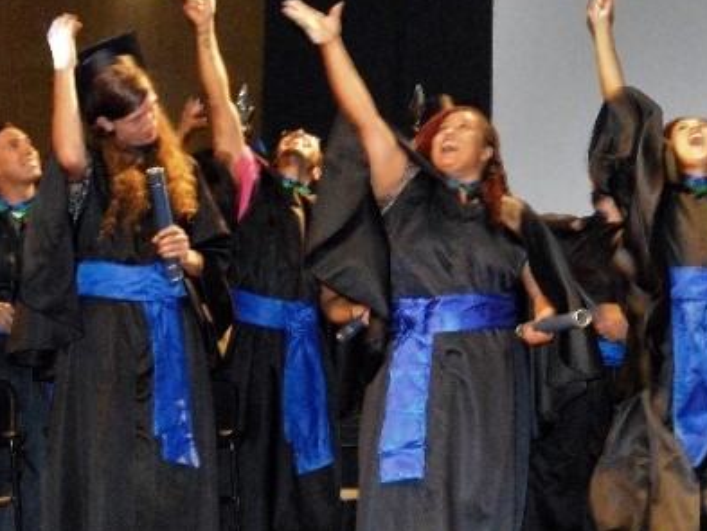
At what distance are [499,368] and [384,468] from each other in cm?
39

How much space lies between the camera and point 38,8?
9.05 metres

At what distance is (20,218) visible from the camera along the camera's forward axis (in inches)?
245

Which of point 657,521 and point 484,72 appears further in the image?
point 484,72

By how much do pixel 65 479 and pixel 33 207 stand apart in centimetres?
71

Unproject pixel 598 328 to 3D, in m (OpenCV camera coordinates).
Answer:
(0.64, 0.17, 5.01)

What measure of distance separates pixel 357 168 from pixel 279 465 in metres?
1.24

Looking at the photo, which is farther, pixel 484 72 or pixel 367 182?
pixel 484 72

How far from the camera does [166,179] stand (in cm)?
515

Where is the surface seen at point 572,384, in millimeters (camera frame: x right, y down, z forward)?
(624, 339, 5442)

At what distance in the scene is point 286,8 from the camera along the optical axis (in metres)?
4.78

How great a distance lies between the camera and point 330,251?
4932 millimetres

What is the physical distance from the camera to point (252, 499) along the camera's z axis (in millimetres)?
5751

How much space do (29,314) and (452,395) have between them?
3.71 ft

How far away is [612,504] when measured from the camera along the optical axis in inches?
197

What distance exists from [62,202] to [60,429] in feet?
1.93

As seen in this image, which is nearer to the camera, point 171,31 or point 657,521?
point 657,521

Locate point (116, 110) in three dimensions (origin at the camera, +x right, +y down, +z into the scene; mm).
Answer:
(-626, -414, 5207)

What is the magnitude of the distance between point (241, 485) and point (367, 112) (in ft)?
4.53

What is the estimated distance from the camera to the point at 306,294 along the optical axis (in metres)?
5.81

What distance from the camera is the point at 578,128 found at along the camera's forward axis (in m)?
8.46
